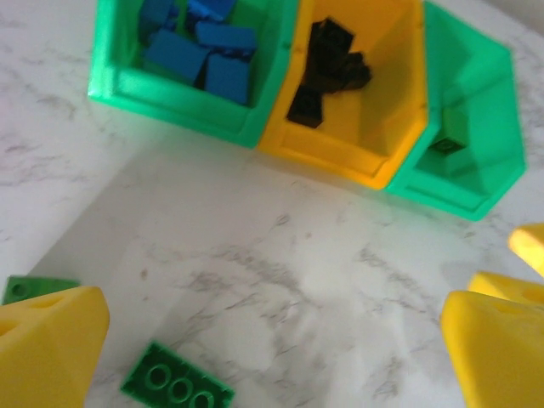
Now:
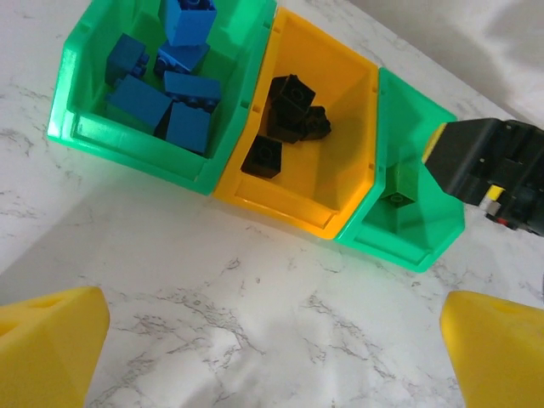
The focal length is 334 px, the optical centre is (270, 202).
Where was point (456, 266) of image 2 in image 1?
[512, 215]
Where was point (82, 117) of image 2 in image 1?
[121, 73]
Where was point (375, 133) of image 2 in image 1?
[424, 71]
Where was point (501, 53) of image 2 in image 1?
out of view
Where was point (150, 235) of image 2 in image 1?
[197, 194]
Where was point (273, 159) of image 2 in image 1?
[315, 109]
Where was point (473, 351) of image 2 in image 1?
on the gripper
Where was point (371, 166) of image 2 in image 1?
[423, 105]
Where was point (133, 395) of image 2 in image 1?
[197, 349]
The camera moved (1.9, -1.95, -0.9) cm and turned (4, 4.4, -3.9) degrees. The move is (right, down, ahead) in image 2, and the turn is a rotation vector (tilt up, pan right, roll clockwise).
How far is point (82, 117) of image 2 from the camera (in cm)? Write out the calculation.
Match in image 1: (121, 73)
Lens distortion: small
Corrected for the turn = (121, 73) rotated by (-4, -4.4, 3.9) degrees = (102, 84)
Parallax in y = 84 - 117 = -33 px
Pixels from centre = 84 - 202 = -118 px
Depth = (focal length · move down - pixels from centre · move ahead) / parallax = (334 · (-1.95) - (-118) · (-0.9)) / (-33) = (-651.3 - 106.2) / (-33) = -757.5 / (-33) = 23.0 cm
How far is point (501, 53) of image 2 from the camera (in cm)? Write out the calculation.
Match in image 1: out of view, so can't triangulate
Estimated depth ≈ 55.6 cm
